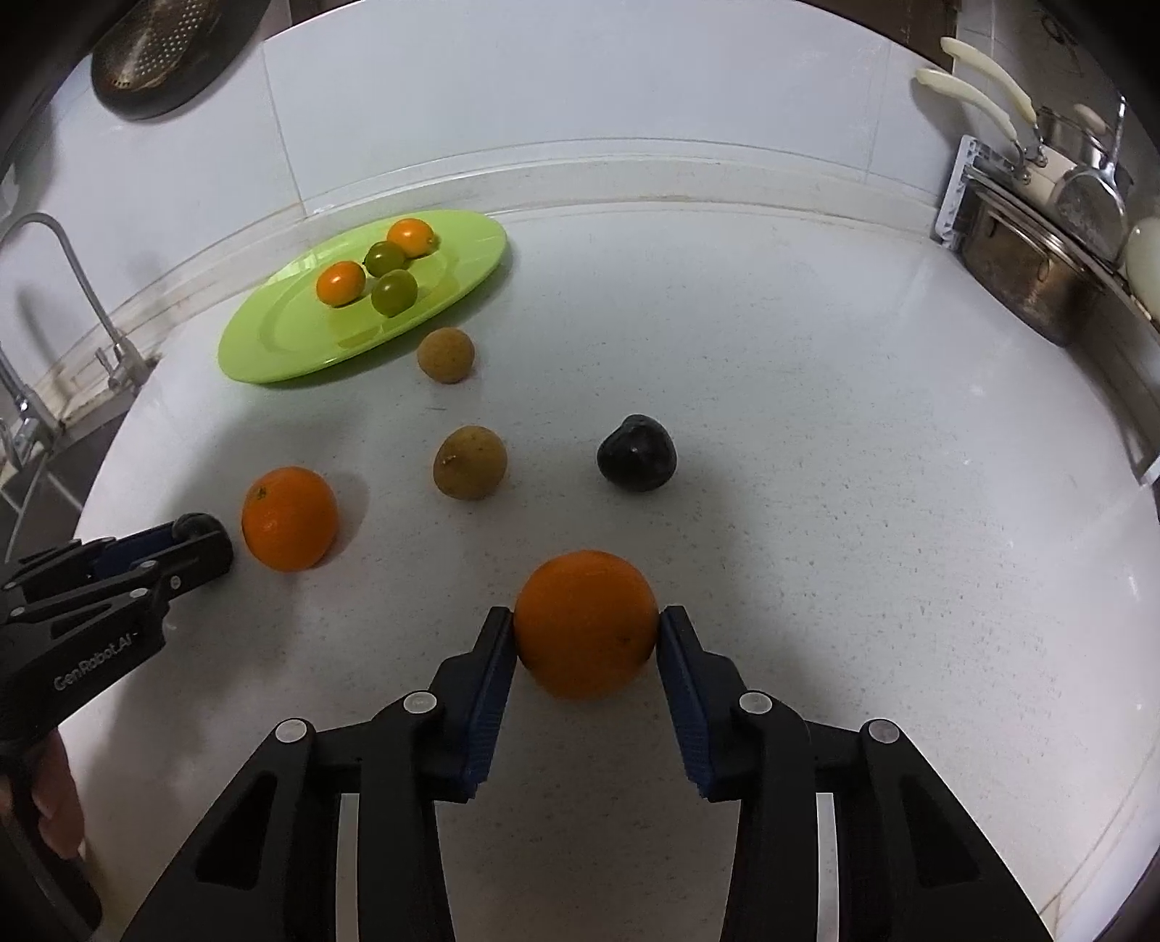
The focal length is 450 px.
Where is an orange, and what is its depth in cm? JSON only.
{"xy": [586, 609], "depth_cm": 10.2}
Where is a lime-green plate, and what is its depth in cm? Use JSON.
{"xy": [283, 335], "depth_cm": 23.7}
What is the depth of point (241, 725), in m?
0.112
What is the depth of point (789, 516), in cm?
15.7
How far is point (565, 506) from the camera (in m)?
0.162
